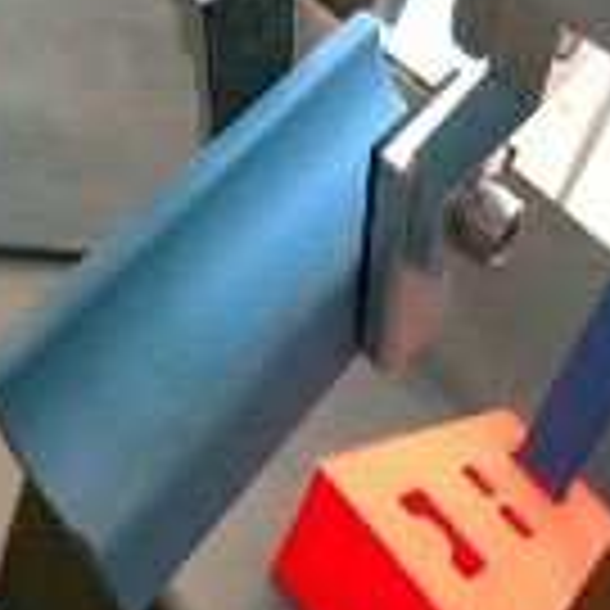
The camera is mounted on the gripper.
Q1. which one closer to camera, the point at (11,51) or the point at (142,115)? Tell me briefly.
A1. Pretty sure it's the point at (11,51).

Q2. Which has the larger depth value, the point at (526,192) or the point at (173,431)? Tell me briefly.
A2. the point at (526,192)

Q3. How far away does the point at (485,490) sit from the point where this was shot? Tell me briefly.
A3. Roughly 38.5 centimetres from the viewpoint.

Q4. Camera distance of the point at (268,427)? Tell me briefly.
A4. Around 12.8 centimetres.

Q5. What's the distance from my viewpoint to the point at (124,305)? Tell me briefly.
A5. Roughly 11.8 centimetres.

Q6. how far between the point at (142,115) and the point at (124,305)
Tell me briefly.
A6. My estimate is 40.0 centimetres.

